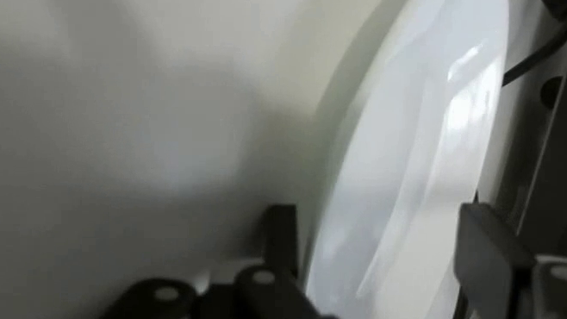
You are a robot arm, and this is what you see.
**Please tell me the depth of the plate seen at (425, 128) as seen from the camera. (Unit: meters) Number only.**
0.236

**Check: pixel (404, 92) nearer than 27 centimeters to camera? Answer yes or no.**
Yes

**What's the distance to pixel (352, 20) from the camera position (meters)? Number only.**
0.182

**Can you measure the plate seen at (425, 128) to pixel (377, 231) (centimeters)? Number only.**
4.2

